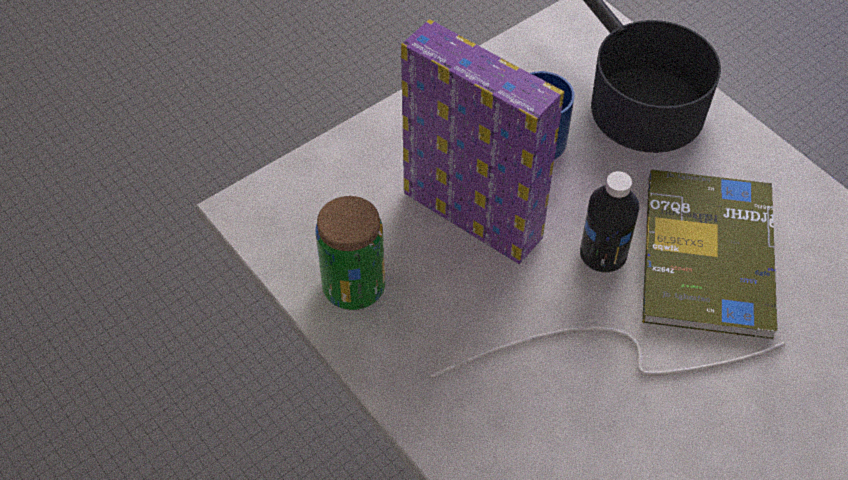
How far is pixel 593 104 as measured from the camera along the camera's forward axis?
1639mm

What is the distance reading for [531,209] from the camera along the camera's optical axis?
1.42m

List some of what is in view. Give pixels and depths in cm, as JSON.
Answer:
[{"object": "bottle", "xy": [609, 224], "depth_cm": 140.9}, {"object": "book", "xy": [710, 254], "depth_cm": 148.6}]

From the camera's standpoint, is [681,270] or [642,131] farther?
[642,131]

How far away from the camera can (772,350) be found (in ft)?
4.65

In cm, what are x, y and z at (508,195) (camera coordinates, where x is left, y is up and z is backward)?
(-10.4, 5.5, -140.6)

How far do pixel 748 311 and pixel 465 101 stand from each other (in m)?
0.45

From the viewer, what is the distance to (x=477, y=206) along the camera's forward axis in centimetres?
146.8

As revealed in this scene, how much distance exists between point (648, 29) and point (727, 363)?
0.52 meters

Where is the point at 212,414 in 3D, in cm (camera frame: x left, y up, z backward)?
(39.4, -32.5, -213.9)

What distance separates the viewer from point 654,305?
143.9 centimetres

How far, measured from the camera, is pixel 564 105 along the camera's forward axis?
5.233 feet

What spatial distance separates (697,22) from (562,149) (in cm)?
131.7

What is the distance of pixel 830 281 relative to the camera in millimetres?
1483

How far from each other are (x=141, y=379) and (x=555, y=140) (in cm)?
114.2

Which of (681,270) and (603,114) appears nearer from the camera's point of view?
(681,270)

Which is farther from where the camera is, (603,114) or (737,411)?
(603,114)

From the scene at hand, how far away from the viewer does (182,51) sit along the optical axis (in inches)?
106.50
